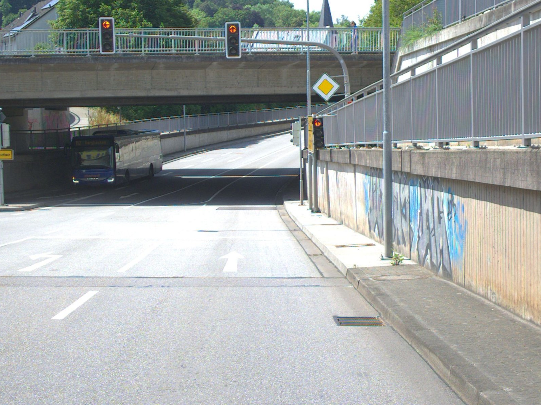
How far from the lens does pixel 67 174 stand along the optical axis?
67.4 metres

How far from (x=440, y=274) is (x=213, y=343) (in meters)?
6.15

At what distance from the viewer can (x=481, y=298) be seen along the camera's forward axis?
13042 mm

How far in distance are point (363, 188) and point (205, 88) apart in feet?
90.4

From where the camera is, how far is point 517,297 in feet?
37.4

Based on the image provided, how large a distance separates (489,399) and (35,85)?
47.4 metres

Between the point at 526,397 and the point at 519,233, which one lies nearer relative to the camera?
the point at 526,397

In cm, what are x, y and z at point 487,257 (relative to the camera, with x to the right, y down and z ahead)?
(240, 60, 1280)

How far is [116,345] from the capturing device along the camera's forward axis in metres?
10.6

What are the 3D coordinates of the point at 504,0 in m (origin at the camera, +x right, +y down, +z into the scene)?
(5.81, -5.00, 28.79)

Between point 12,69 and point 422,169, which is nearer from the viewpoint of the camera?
point 422,169

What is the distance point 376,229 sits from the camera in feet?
82.6

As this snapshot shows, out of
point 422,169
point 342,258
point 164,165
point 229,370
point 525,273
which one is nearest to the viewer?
point 229,370

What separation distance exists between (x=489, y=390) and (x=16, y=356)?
4.25 metres

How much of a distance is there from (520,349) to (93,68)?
44770 mm

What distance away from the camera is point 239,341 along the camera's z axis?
10.7 m

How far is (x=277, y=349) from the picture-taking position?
1037 centimetres

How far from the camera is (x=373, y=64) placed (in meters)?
54.5

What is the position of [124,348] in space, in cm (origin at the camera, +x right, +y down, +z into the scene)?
(-130, 130, 1037)

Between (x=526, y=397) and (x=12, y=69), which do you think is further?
(x=12, y=69)

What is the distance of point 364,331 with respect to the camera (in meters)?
11.6

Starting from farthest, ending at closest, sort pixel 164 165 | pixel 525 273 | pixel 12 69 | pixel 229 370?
pixel 164 165 → pixel 12 69 → pixel 525 273 → pixel 229 370

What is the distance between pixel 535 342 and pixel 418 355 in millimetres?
994
